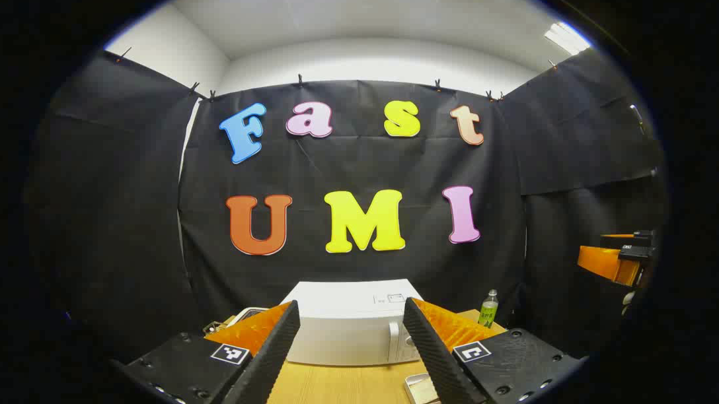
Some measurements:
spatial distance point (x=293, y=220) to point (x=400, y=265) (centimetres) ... 50
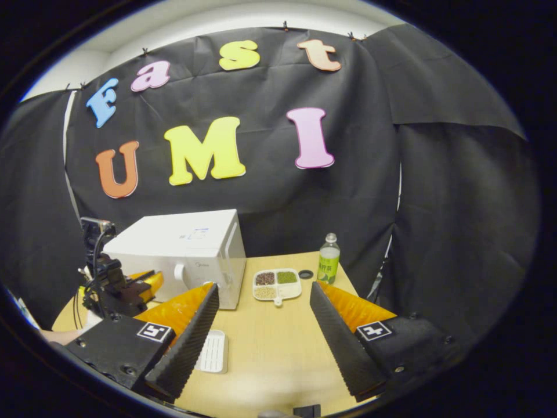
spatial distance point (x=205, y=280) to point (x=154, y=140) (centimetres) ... 74
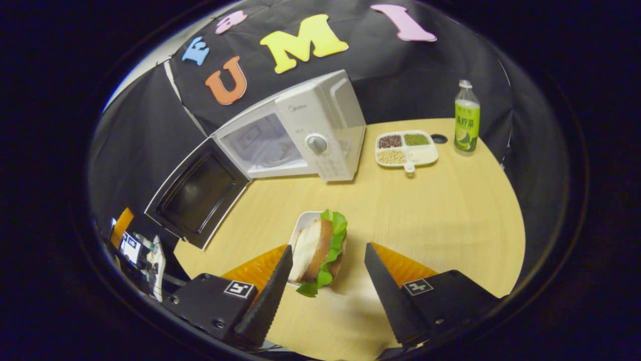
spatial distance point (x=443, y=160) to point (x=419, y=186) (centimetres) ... 12
